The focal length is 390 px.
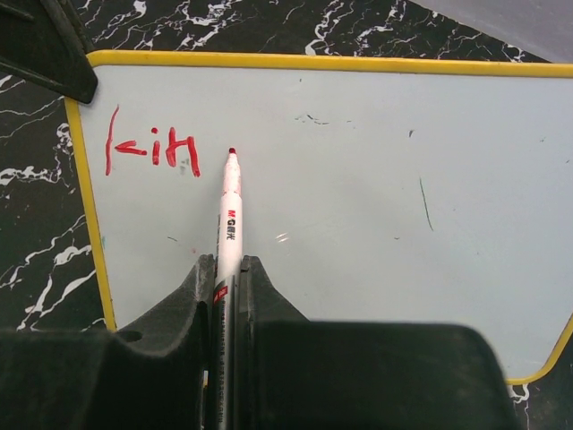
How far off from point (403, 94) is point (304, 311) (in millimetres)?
133

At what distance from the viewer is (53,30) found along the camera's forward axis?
14.5cm

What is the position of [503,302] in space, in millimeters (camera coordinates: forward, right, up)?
(248, 132, -54)

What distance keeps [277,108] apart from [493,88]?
3.94 inches

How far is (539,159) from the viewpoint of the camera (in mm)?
207

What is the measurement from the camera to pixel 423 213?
21.4 cm

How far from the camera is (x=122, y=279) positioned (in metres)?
0.211

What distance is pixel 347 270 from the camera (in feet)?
0.741

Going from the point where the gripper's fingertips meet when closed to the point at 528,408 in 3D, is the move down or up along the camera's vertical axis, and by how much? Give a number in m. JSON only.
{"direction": "down", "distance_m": 0.126}

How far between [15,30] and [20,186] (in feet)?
0.797

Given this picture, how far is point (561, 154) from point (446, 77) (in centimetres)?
7.7

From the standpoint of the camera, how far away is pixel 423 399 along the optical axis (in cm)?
3.1

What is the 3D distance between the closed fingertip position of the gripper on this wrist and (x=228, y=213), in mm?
21

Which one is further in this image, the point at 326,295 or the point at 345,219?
the point at 326,295

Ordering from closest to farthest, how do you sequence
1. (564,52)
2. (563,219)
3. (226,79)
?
(226,79), (563,219), (564,52)

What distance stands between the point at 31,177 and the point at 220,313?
324mm

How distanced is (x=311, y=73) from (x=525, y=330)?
215 mm

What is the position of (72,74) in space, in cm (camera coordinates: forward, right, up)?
(15.5, -9.0, 5.9)

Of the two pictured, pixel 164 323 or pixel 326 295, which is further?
pixel 326 295

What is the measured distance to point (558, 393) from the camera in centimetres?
31.2

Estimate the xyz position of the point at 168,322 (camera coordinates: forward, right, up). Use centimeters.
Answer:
(8.0, -2.5, -2.3)

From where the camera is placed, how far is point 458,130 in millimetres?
195

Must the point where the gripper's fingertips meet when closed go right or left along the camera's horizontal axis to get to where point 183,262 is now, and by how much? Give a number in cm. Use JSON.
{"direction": "left", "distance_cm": 3.5}

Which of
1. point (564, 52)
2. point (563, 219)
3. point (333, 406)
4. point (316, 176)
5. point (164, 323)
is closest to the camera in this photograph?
point (333, 406)

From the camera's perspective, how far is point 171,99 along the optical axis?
0.172 meters

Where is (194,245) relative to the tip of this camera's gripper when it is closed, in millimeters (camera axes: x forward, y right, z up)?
(59, -28, 3)
